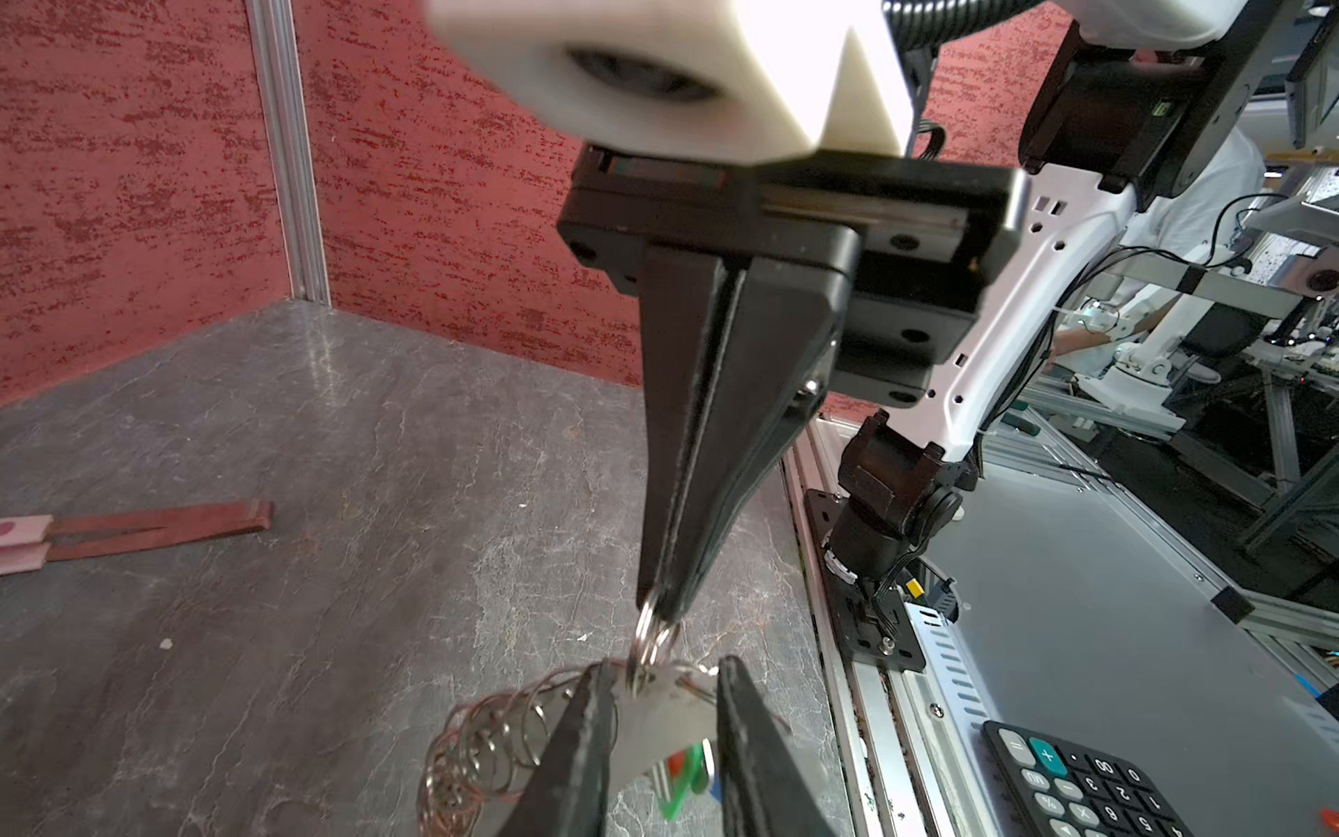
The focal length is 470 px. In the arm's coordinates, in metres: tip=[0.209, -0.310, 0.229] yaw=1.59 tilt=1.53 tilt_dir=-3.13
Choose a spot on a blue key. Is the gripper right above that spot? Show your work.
Blue key: pixel (1053, 762)
Where the gripper would land: (660, 688)
Offset right in the image: about 0.311 m
Offset up in the image: about 0.113 m (as if seen from straight overhead; perspective puts the point's pixel below the landing spot)
Image right, in the arm's axes = (cos(yaw), sin(yaw)) = (cos(1.59), sin(1.59)) = (-0.019, 1.000)
Image up, in the arm's axes = (-sin(yaw), cos(yaw)) = (-1.000, -0.019)
Move = offset right * image right + offset up * image up = 0.311 * (-0.019, 1.000) + 0.113 * (-1.000, -0.019) = (-0.119, 0.309) m
Goal = tip + move = (0.209, -0.310) + (-0.119, 0.309) = (0.090, -0.001) m
Length of the move = sqrt((-0.119)^2 + 0.309^2) = 0.331 m
Lined up (within 0.02 m)? 0.331 >= 0.02, so no
